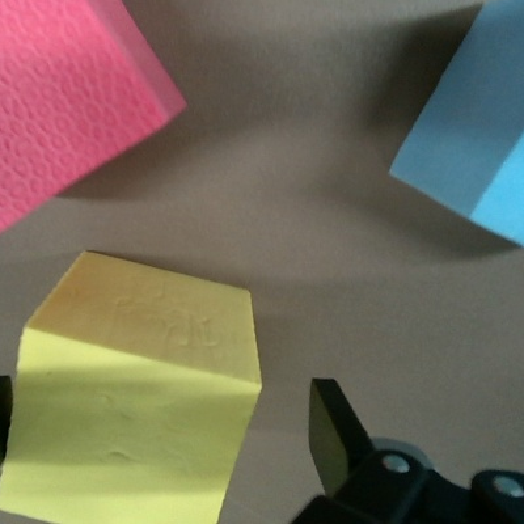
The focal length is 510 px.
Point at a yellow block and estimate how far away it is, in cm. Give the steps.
Position in the image: (138, 387)
Endpoints: (17, 374), (245, 429)
Apparent size = sqrt((245 - 17)**2 + (429 - 374)**2) = 235 px
Physical size ~ 6.0 cm
Depth = focal length * physical size / apparent size = 510 * 6.0 / 235 = 13.0 cm
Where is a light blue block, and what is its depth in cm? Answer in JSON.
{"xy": [507, 143], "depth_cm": 11.1}
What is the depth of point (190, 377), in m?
0.127
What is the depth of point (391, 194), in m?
0.171
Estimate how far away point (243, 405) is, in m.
0.129
